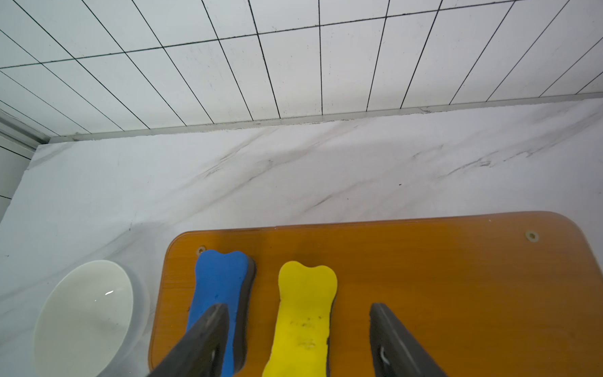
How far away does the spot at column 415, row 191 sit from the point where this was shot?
Judging by eye, the spot at column 415, row 191 is 32.9 cm from the camera.

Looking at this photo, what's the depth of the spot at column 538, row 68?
The spot at column 538, row 68 has a depth from the camera of 33.1 cm.

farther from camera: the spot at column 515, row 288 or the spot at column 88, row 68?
Checking the spot at column 515, row 288 against the spot at column 88, row 68, the farther from the camera turns out to be the spot at column 88, row 68.

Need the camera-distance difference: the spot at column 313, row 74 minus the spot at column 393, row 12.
The distance from the camera to the spot at column 313, row 74 minus the distance to the spot at column 393, row 12 comes out to 6.1 cm.

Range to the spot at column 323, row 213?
Seen from the camera, the spot at column 323, row 213 lies at a depth of 33.4 cm.

